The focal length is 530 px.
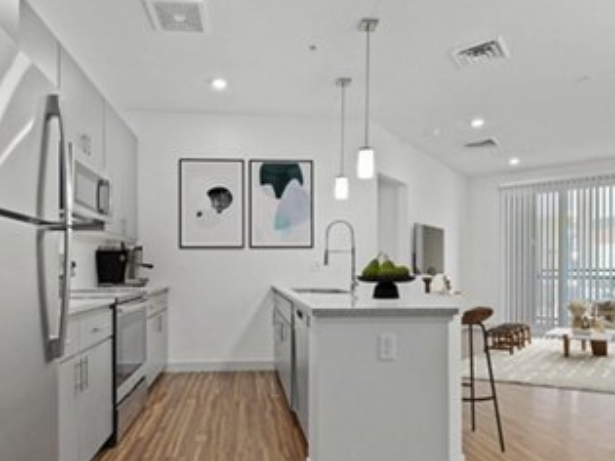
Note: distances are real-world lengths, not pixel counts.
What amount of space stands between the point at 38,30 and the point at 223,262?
124 inches

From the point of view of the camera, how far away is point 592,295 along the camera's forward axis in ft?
28.2

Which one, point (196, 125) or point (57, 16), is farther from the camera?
point (196, 125)

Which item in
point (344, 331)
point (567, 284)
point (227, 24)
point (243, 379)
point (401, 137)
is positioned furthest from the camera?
point (567, 284)

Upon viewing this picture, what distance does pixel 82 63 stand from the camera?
14.8 feet

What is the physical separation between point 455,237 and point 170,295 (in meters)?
5.39

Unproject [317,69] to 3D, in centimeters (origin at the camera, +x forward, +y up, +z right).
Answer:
(470, 138, 8)

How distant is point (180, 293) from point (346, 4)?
3465 mm

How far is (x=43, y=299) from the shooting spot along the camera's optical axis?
5.45 feet

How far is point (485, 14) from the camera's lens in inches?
148

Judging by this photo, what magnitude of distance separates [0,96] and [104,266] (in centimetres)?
340

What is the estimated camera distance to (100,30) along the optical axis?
3876 millimetres

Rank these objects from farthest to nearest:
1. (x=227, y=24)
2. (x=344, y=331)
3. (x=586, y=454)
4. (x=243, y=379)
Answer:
1. (x=243, y=379)
2. (x=227, y=24)
3. (x=586, y=454)
4. (x=344, y=331)

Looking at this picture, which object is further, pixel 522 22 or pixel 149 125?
pixel 149 125

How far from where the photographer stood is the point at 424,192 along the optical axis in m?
7.92

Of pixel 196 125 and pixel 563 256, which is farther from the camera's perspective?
pixel 563 256

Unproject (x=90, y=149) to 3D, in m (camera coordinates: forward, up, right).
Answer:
(4.04, 0.61, -1.66)

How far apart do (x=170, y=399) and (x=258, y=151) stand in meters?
2.86

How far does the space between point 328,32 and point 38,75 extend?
267 cm

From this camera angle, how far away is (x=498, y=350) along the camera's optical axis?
702 centimetres

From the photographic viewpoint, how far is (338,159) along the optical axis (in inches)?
241

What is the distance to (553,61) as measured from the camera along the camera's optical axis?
4.64 meters

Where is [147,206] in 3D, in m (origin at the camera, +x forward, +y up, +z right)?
(5.73, 0.25, -1.75)
